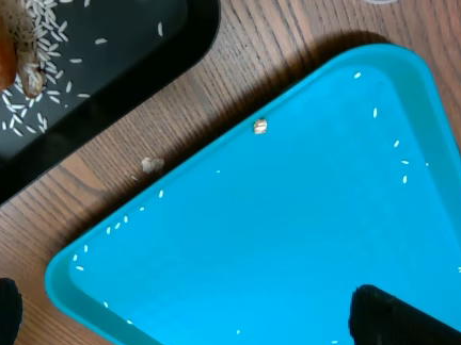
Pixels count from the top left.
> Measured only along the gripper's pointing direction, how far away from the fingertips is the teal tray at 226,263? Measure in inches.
5.9
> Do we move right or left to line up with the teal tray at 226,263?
right
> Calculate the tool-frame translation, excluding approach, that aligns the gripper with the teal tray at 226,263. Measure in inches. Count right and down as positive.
(1.3, 4.6)
